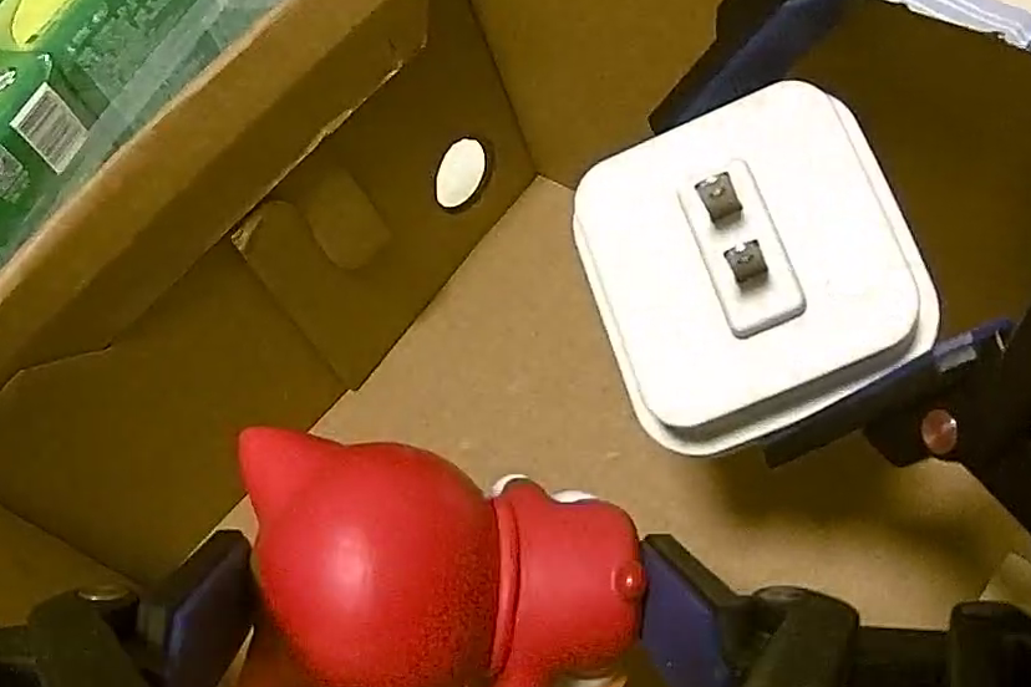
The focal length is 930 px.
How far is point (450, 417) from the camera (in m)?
0.299
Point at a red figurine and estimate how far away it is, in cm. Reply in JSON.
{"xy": [405, 586], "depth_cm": 12.8}
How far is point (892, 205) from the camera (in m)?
0.156
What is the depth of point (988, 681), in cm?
7.2
